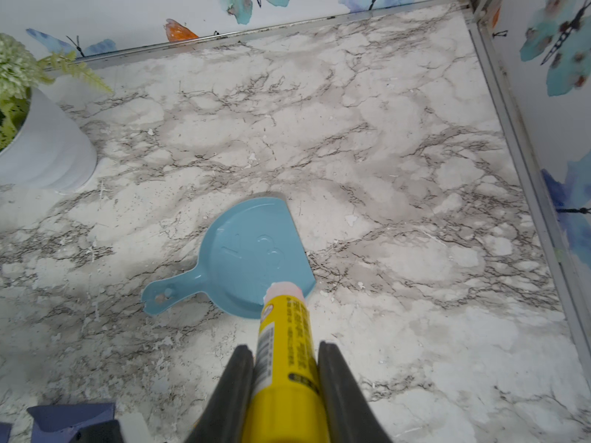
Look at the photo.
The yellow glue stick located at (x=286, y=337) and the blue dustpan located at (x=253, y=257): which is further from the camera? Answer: The blue dustpan.
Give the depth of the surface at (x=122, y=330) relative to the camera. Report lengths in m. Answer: 0.315 meters.
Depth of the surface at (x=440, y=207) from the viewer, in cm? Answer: 33.2 centimeters.
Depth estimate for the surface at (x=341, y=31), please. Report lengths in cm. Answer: 41.6 centimeters.
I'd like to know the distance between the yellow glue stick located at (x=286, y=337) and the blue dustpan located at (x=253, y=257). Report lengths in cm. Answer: 25.0 centimeters.
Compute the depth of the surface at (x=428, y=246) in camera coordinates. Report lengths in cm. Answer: 32.1 centimeters.
